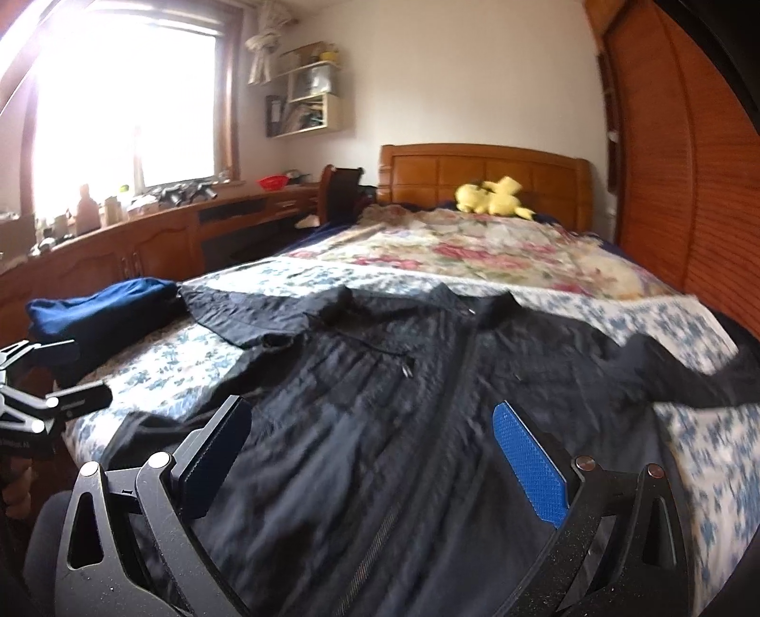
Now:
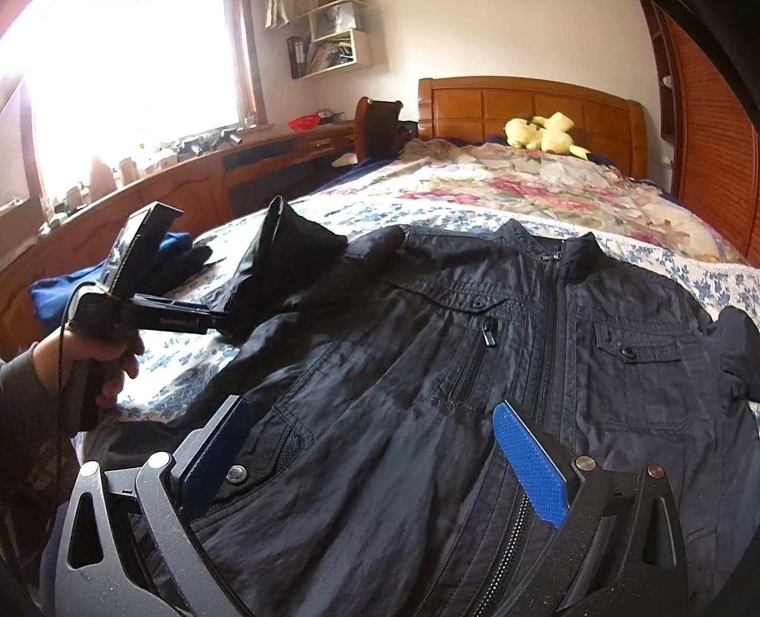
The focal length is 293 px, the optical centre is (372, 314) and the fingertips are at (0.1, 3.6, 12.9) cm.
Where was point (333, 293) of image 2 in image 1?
[294, 337]
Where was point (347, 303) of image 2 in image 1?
[303, 343]
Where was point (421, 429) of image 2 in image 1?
[352, 422]
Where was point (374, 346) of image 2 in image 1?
[322, 373]
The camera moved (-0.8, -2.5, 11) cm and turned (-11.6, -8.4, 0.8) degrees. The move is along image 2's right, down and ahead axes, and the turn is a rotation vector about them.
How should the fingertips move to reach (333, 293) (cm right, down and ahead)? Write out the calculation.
Same point in image 1: (294, 337)
Lens distortion: too large to triangulate
Depth ≈ 29.2 cm
Right of the camera = (x - centre x) * depth / focal length = (333 - 372) * 29.2 / 293 = -3.9 cm
Down from the camera = (y - centre y) * depth / focal length = (293 - 314) * 29.2 / 293 = -2.1 cm
From the fingertips = (right, down, depth) - fingertips = (-3.9, -2.1, 29.2) - (0.1, 3.6, 12.9) = (-4.0, -5.7, 16.3) cm
Between the fingers? no
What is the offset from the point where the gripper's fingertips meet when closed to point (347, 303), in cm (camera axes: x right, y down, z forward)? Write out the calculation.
Same point in image 1: (303, 343)
Lens distortion: too large to triangulate
Depth ≈ 29.3 cm
Right of the camera = (x - centre x) * depth / focal length = (347 - 372) * 29.3 / 293 = -2.5 cm
Down from the camera = (y - centre y) * depth / focal length = (303 - 314) * 29.3 / 293 = -1.1 cm
From the fingertips = (right, down, depth) - fingertips = (-2.5, -1.1, 29.3) - (0.1, 3.6, 12.9) = (-2.6, -4.7, 16.4) cm
Between the fingers? no
